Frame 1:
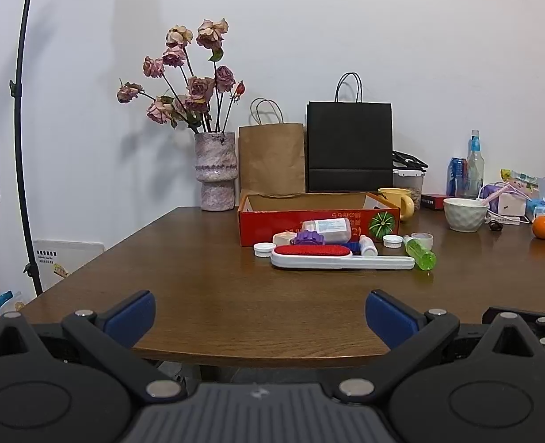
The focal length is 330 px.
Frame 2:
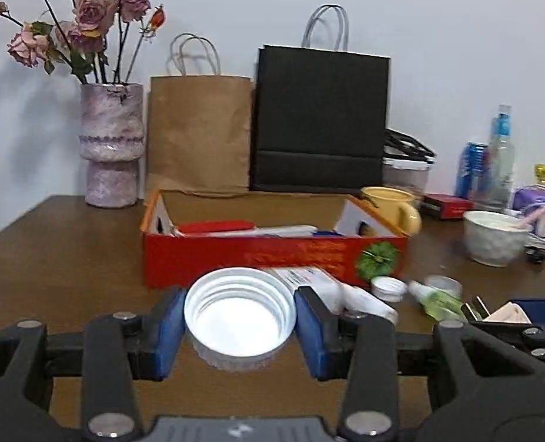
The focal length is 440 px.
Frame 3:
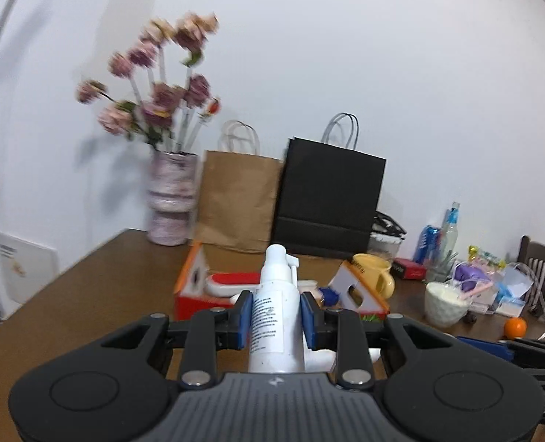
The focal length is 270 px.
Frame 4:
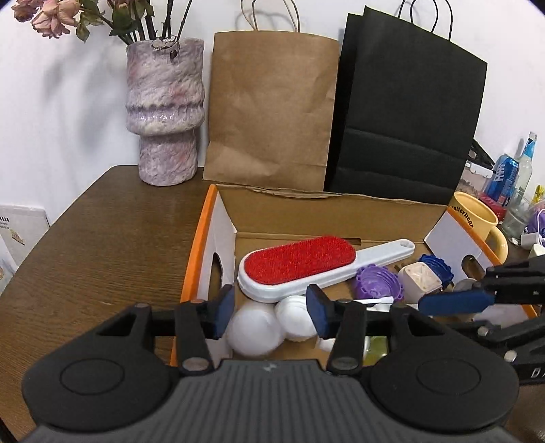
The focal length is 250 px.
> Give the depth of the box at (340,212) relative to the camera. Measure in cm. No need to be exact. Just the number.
30
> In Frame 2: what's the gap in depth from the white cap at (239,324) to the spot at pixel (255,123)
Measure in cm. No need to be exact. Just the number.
67
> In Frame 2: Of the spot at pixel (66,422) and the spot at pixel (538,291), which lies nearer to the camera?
spot at pixel (66,422)
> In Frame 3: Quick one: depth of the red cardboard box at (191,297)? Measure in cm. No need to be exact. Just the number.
34
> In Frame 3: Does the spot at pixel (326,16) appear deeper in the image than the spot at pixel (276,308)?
Yep.
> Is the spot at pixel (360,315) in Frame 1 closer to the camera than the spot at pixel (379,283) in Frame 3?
Yep.
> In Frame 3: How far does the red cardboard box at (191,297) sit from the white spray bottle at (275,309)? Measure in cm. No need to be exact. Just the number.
25
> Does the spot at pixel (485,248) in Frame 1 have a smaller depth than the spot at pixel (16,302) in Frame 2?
Nope.
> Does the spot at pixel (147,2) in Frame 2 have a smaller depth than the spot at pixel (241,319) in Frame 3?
Nope.
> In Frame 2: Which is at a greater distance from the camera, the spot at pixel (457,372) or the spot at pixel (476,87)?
spot at pixel (476,87)
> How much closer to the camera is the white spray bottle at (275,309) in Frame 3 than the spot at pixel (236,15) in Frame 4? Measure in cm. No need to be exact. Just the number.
19
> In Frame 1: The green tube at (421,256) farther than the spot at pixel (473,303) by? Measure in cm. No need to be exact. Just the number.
13
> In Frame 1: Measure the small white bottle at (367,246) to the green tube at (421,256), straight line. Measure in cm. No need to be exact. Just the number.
10
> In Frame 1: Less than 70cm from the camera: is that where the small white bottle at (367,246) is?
Yep.
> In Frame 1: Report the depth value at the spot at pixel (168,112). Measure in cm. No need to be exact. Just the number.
86
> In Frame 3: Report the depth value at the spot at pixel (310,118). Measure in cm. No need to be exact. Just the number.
73
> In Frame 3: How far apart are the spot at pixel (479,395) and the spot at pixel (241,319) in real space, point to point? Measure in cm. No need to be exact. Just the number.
9
